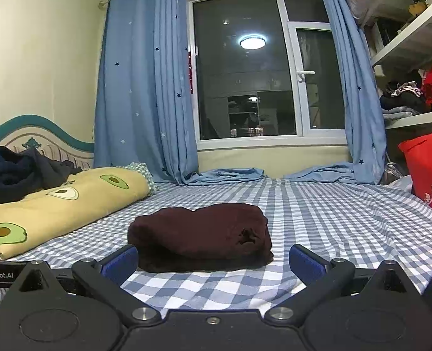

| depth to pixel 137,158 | 1.86 meters |
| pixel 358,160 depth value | 1.28 meters |
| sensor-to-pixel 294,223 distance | 0.64 meters |
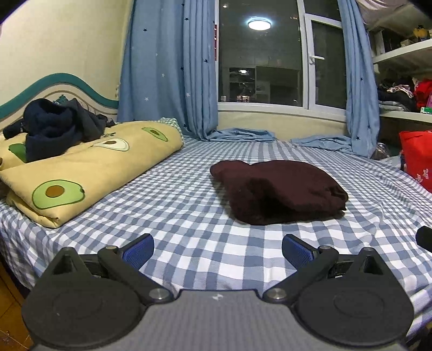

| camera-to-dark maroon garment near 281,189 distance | 0.36 meters |
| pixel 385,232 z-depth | 0.29 meters |
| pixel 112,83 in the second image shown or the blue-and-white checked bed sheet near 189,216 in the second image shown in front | the blue-and-white checked bed sheet near 189,216 in the second image shown |
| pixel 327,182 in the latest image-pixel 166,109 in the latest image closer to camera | pixel 327,182 in the latest image |
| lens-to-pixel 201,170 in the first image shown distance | 1.80 meters |
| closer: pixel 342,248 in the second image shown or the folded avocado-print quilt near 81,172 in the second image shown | pixel 342,248 in the second image shown |
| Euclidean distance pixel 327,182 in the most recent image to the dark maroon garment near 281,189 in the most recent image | 0.14 meters |
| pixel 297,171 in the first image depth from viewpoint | 1.65 meters |
